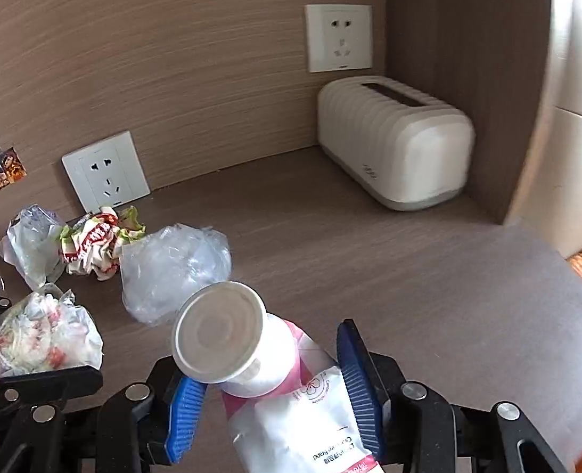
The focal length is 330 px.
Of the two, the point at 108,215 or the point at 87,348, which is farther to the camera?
the point at 108,215

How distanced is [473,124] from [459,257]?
0.14 m

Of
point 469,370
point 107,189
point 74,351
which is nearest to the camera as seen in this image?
point 74,351

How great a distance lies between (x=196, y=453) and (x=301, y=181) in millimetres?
286

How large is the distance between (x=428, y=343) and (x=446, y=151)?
0.561 feet

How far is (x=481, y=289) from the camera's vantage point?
0.23 m

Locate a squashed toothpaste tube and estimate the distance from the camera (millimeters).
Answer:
[309, 459], 95 millimeters

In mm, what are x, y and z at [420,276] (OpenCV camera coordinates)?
(105, 31, 248)

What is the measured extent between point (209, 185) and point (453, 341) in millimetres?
297

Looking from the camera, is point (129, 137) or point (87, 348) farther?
point (129, 137)

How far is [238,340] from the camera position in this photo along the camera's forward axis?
0.263ft

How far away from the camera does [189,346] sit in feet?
0.27

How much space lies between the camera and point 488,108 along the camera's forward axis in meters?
0.26

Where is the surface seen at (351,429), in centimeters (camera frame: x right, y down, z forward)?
(2.4, 7.3, 10.8)

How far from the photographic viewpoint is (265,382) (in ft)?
0.32

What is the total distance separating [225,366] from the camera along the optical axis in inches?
3.02

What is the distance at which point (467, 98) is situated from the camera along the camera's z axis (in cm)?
27.8

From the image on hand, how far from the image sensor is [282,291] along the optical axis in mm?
246
